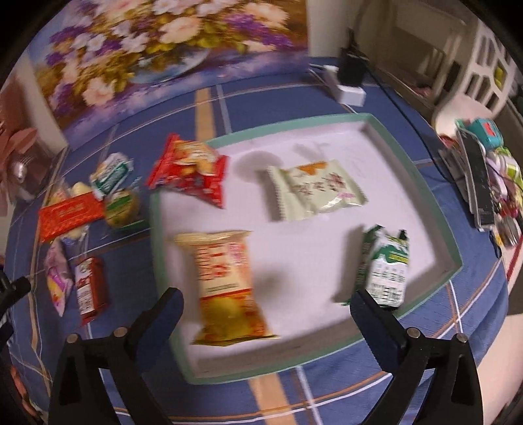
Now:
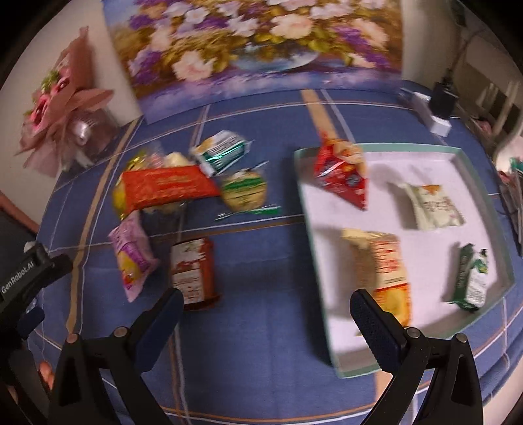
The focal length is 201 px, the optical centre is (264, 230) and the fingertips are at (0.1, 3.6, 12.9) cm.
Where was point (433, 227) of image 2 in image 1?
[311, 213]
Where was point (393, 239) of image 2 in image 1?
[234, 238]
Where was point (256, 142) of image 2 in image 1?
[139, 158]
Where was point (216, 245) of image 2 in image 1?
[106, 260]
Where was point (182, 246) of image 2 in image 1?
[80, 266]
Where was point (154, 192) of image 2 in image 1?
[56, 225]
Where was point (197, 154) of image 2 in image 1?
[92, 180]
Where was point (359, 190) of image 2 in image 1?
[207, 190]
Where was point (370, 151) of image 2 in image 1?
[236, 141]
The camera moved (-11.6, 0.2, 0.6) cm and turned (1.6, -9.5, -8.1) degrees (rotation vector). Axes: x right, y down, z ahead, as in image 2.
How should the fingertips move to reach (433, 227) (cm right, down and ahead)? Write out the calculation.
In image 1: (311, 213)
Lens distortion: too large to triangulate
Depth ≈ 16.6 cm
Right of the camera ≈ 19.0 cm
Down from the camera ≈ -0.3 cm
Offset = (right, down, depth) − fingertips = (19.0, -0.3, 16.6) − (0.1, 3.6, 12.9) = (18.9, -3.9, 3.7) cm
Would the fingertips close on that exact spot? no
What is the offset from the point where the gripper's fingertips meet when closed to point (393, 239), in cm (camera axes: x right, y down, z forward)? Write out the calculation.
In image 1: (234, 238)
Lens distortion: too large to triangulate
Depth ≈ 15.3 cm
Right of the camera ≈ 11.5 cm
Down from the camera ≈ 0.8 cm
Offset = (right, down, depth) − fingertips = (11.5, 0.8, 15.3) − (0.1, 3.6, 12.9) = (11.4, -2.8, 2.4) cm
Would the fingertips close on that exact spot? no
